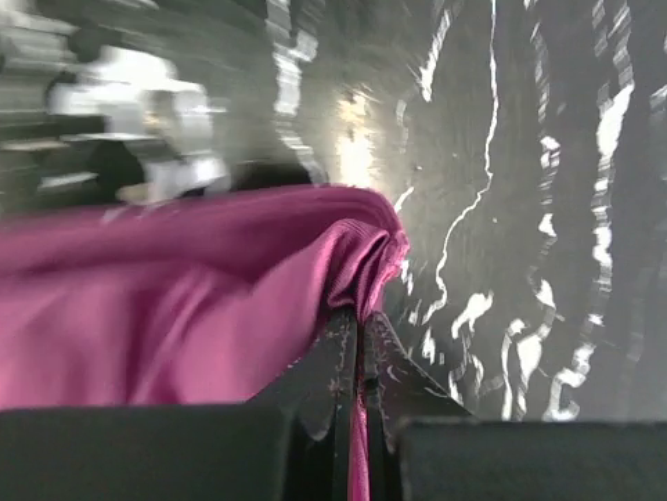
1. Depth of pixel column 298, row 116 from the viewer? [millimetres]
162 mm
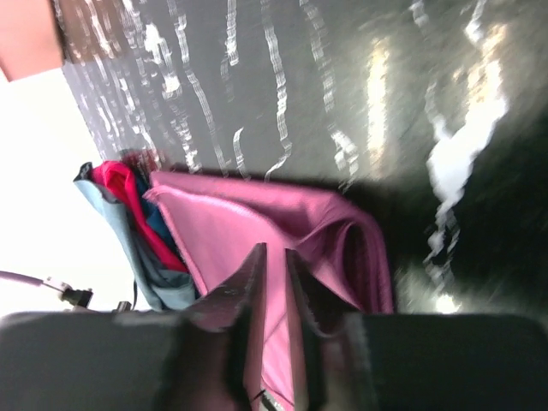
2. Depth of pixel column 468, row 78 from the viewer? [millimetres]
71 mm
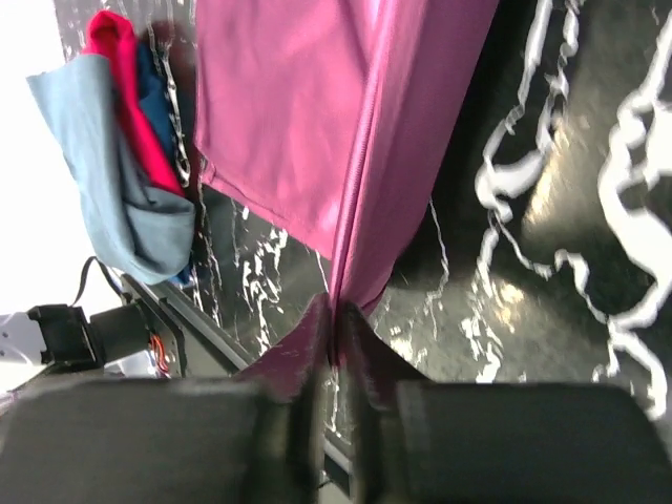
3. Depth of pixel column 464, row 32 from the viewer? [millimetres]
122 mm
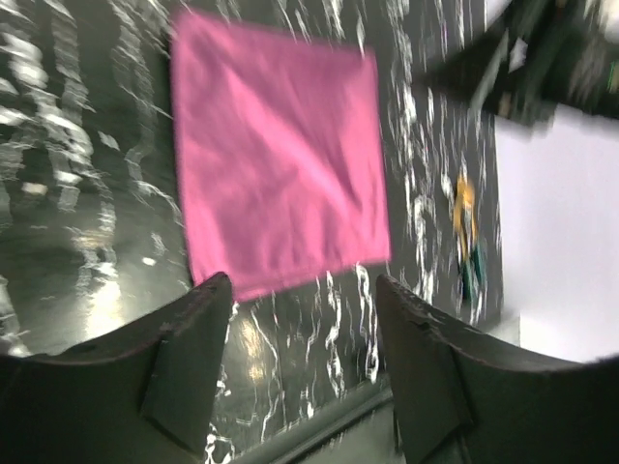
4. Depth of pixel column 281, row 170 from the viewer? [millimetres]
377 mm
